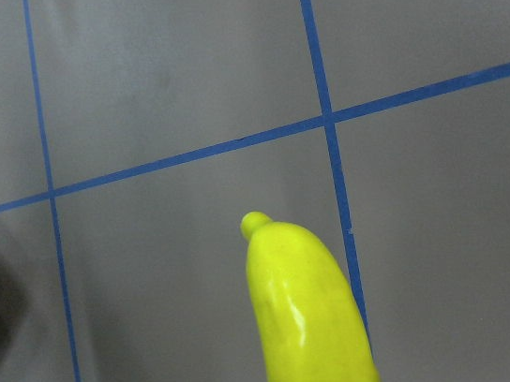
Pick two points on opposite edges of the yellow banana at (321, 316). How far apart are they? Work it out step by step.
Physical size ≈ 3.6 cm
Endpoints: (259, 328), (357, 310)
Size in the image = √((357 - 259)² + (328 - 310)²) = 100 px
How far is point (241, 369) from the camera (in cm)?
44.7
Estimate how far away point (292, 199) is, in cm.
41.3
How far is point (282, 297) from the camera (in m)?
0.155
